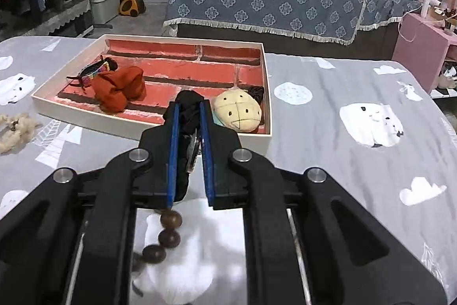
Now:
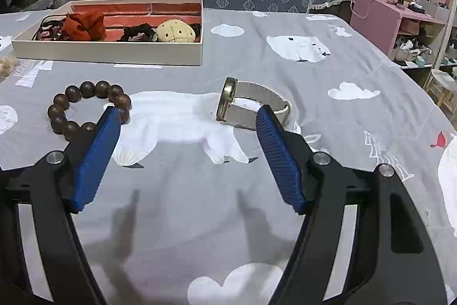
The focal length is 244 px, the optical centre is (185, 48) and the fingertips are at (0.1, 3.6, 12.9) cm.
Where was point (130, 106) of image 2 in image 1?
[181, 225]
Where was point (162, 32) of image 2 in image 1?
[224, 109]
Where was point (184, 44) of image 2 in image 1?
[253, 133]
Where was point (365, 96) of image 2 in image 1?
[433, 194]
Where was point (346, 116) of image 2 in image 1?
[413, 228]
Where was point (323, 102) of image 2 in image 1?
[395, 212]
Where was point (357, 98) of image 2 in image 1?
[425, 200]
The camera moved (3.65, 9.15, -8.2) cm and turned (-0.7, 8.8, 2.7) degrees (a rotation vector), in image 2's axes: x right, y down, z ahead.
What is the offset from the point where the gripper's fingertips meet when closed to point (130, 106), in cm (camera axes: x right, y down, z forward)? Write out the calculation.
Match in image 1: (181, 225)
Lens distortion: too large to triangulate
Depth ≈ 25.5 cm
Right of the camera ≈ -5.9 cm
Down from the camera ≈ 6.3 cm
From the fingertips = (right, down, depth) - fingertips = (-5.9, 6.3, 25.5) - (0.1, 3.6, 12.9) = (-6.0, 2.7, 12.6) cm
Between the fingers? no
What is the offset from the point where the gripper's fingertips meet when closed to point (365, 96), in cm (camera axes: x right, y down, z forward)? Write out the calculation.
Match in image 1: (433, 194)
Lens distortion: too large to triangulate
Depth ≈ 24.5 cm
Right of the camera ≈ 23.1 cm
Down from the camera ≈ 6.1 cm
From the fingertips = (right, down, depth) - fingertips = (23.1, 6.1, 24.5) - (0.1, 3.6, 12.9) = (23.0, 2.5, 11.6) cm
Between the fingers? no
